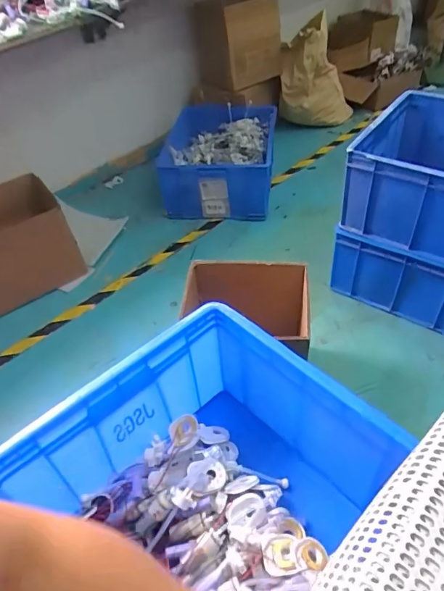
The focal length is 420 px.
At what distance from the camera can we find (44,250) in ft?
4.34

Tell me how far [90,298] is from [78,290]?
2.18 inches

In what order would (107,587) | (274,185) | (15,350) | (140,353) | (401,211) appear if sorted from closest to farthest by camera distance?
(107,587), (140,353), (401,211), (15,350), (274,185)

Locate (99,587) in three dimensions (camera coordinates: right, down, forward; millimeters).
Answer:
(-86, 205, 296)

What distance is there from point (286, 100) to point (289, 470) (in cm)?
179.4

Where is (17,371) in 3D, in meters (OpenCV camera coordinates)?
(-0.591, 0.220, 1.220)

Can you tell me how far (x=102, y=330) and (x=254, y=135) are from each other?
3.366ft

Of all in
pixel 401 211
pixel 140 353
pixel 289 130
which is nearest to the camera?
pixel 140 353

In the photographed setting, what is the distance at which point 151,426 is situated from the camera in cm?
69.8

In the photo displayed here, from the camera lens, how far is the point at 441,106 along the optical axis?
1.26 m

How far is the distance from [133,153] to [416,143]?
1.18 m

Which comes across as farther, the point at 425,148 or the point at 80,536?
the point at 425,148

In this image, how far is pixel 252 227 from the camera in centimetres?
159.7

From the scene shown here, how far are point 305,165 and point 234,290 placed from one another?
3.685 feet

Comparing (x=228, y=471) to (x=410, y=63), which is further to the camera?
(x=410, y=63)

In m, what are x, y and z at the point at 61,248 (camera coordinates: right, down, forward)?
(-0.503, -0.149, 1.319)

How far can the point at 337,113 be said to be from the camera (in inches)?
90.85

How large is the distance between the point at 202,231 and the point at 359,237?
600 millimetres

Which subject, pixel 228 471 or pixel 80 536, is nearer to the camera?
pixel 80 536

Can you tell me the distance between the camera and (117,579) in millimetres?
301

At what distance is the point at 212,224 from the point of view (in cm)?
161.4

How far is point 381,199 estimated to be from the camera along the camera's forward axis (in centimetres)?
106.8

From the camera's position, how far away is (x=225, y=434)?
0.74 meters
